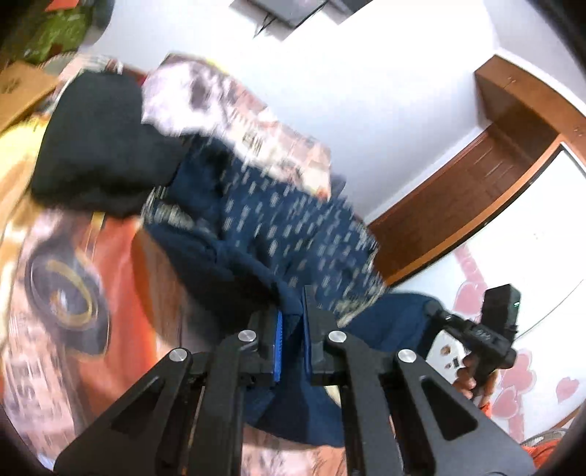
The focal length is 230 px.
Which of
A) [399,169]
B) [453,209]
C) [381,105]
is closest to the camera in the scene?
[381,105]

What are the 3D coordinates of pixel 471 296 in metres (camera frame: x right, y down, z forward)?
(1.019, 0.349, 0.949)

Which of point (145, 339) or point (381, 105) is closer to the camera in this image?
point (145, 339)

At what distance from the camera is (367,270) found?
398 mm

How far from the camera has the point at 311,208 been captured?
1.352 feet

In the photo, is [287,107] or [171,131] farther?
[287,107]

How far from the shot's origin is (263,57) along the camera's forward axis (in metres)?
1.03

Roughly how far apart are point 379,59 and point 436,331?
1635mm

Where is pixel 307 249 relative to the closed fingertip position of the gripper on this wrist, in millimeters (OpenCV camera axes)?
(19, -15, 176)

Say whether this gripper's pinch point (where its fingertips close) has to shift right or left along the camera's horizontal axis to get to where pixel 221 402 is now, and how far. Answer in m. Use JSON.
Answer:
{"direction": "left", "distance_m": 0.020}

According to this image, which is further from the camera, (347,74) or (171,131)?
(347,74)

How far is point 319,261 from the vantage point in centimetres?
30.3

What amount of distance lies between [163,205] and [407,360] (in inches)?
12.04

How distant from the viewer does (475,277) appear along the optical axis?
967mm

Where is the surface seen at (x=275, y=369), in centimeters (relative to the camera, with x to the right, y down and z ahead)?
(-0.6, 4.8, 7.0)

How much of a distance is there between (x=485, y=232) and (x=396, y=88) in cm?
118.6

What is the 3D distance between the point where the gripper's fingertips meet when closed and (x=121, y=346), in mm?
219

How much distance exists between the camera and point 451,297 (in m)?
1.05

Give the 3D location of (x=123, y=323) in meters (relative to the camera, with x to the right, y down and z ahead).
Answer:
(-0.199, 0.103, 0.193)

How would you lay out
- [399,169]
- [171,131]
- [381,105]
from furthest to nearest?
[399,169]
[381,105]
[171,131]

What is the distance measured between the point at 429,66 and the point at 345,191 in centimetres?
143.1

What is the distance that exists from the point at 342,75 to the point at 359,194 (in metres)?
1.22

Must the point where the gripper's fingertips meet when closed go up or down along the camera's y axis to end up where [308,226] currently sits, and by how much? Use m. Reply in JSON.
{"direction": "up", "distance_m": 0.048}

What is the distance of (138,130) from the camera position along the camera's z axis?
0.28m

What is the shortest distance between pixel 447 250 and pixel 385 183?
1139 mm

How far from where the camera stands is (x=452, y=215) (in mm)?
1695

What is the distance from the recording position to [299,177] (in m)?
0.76
